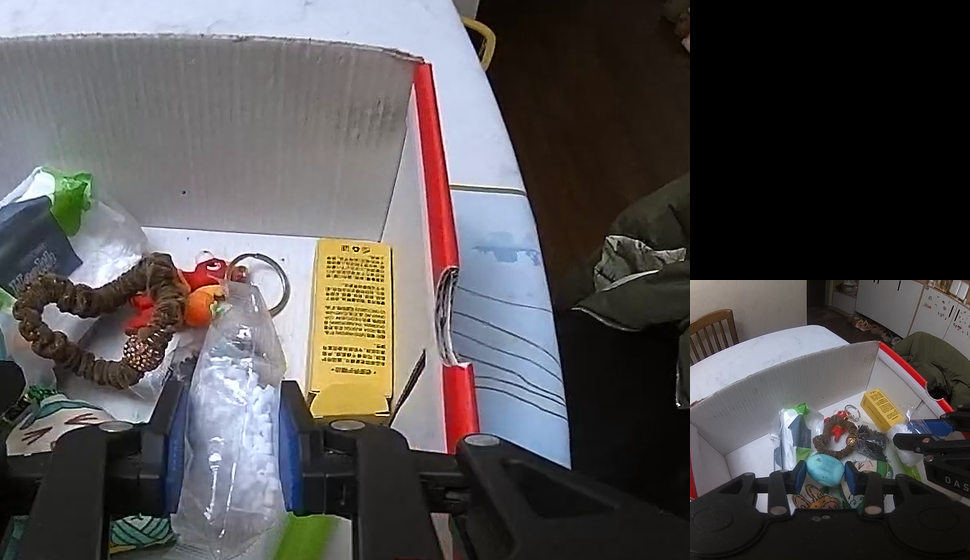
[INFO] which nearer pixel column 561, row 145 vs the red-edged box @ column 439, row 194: The red-edged box @ column 439, row 194
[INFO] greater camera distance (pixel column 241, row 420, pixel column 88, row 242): Pixel column 88, row 242
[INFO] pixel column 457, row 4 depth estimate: 1.267 m
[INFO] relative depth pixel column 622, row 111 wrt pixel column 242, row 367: 1.485 m
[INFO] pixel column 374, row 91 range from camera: 0.225 m
